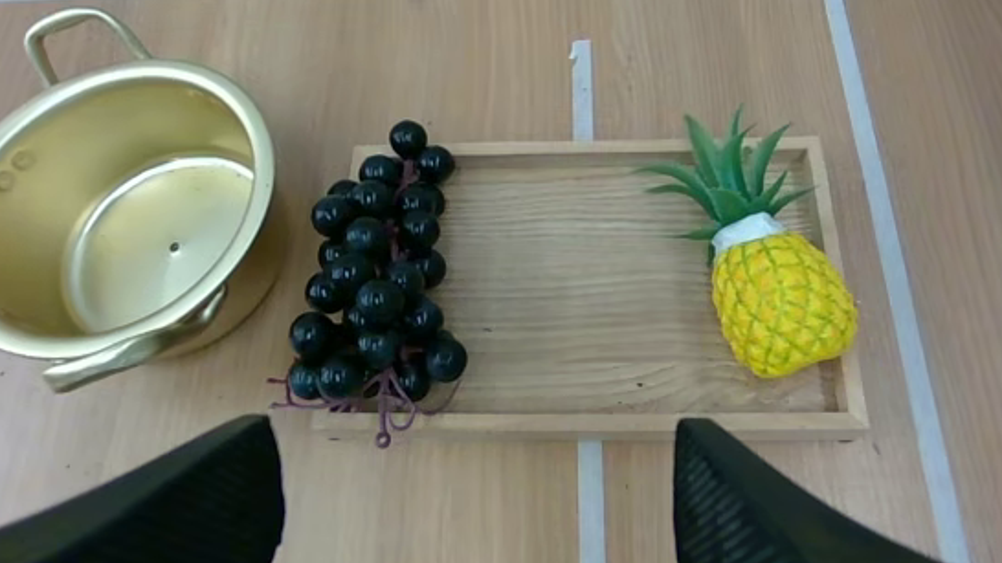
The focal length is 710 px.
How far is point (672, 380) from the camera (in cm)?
35.4
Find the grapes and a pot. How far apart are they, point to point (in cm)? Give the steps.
Grapes: pixel (373, 296), depth ≈ 31.1 cm
Pot: pixel (76, 149), depth ≈ 39.1 cm
Gap across the image ≈ 20.2 cm
Depth gap = 39.1 − 31.1 = 8.0 cm
Total distance = √(gap across the image² + depth gap²) = √(20.2² + 8.0²) = 21.7 cm
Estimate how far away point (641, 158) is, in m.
0.397
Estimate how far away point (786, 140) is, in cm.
39.0
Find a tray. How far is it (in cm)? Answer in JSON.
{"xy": [608, 287], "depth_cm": 37.7}
